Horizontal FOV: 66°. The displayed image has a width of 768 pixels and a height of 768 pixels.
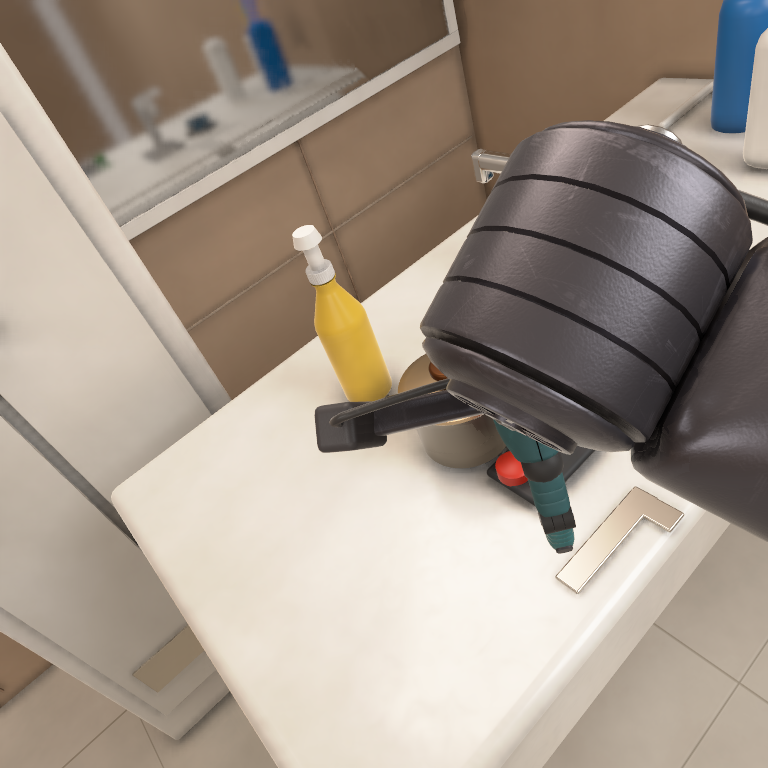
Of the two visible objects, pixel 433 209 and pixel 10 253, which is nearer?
pixel 10 253

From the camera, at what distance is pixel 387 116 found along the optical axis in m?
1.694

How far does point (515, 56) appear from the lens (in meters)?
1.635

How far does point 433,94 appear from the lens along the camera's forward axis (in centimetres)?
176.7

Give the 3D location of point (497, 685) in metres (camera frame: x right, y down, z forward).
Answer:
(0.104, 0.276, 0.543)

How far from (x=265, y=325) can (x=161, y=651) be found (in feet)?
2.849

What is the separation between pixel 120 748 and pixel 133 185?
133.6cm

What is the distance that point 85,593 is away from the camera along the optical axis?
1084mm

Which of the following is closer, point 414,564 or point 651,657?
point 414,564

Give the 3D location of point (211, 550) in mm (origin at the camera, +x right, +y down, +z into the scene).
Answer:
(-218, 210, 750)

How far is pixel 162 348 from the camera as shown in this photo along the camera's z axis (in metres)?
0.998

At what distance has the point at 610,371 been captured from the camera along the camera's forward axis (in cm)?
13.1

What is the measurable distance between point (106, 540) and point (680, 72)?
5.088 ft

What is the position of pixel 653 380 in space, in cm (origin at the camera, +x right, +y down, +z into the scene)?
(6.2, -0.1, 13.6)

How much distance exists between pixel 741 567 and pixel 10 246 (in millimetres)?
1546

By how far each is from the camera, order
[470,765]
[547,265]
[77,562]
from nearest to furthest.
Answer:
[547,265] → [470,765] → [77,562]

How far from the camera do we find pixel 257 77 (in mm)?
1371

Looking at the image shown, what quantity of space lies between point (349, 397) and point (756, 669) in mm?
1034

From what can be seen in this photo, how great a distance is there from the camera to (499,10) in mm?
1584

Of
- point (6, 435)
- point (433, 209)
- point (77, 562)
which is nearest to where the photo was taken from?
point (6, 435)

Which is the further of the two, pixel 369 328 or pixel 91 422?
pixel 91 422

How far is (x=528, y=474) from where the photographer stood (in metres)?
0.308

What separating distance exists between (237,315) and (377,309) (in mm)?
721
